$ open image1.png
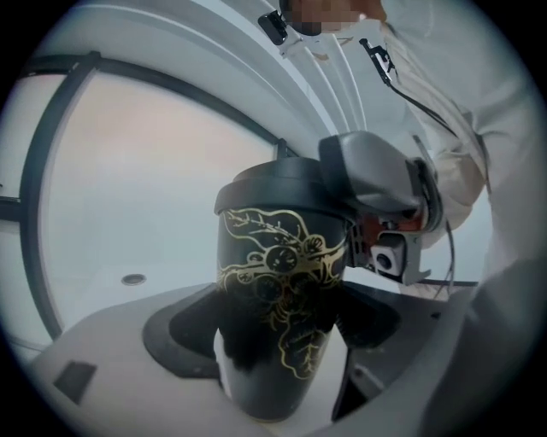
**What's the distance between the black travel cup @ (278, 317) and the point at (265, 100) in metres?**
approx. 1.176 m

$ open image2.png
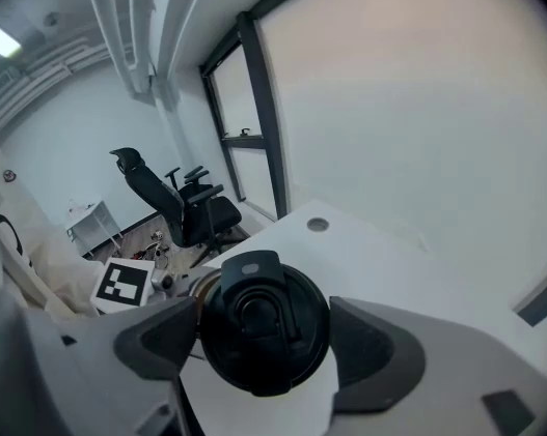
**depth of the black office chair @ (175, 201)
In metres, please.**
approx. 1.206 m

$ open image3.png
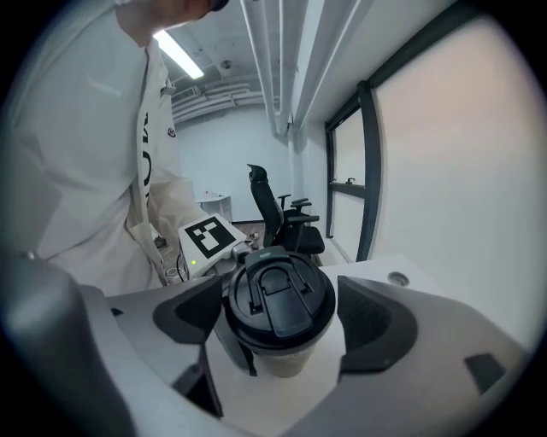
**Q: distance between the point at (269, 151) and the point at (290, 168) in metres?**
approx. 0.734 m

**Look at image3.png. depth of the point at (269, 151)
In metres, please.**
approx. 2.772 m

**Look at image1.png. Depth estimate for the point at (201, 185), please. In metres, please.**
approx. 0.754 m

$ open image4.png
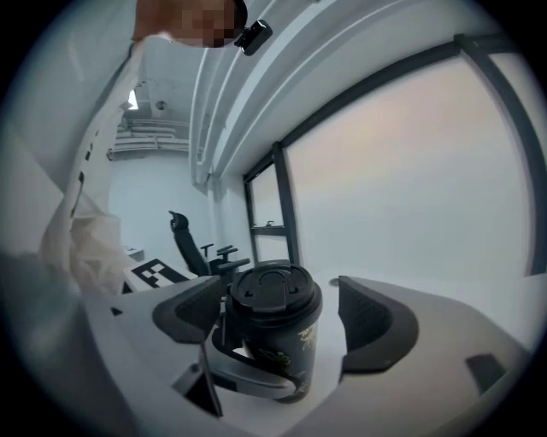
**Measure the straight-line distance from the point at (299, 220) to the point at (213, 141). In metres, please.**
approx. 1.299 m

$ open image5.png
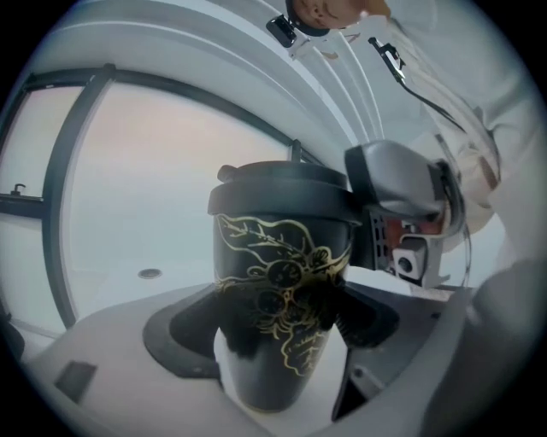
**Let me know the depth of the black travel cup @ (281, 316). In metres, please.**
approx. 0.067 m

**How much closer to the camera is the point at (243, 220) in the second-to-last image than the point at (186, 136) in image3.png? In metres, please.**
0.761 m

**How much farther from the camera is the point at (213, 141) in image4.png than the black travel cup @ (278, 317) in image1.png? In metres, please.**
1.220 m

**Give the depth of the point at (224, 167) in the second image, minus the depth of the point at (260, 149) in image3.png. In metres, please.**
-0.835 m

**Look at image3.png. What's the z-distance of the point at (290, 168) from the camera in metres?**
approx. 2.483 m

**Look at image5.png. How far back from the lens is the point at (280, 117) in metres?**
approx. 0.929 m

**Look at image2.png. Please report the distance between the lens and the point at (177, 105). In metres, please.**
approx. 1.606 m

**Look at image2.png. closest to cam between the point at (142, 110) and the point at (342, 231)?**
the point at (342, 231)

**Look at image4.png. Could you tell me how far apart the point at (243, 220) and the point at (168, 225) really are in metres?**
approx. 1.757 m

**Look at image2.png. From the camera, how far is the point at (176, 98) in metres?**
approx. 1.533 m

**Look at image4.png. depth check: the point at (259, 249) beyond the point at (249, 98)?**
yes

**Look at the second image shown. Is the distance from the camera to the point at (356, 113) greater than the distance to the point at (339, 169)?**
no

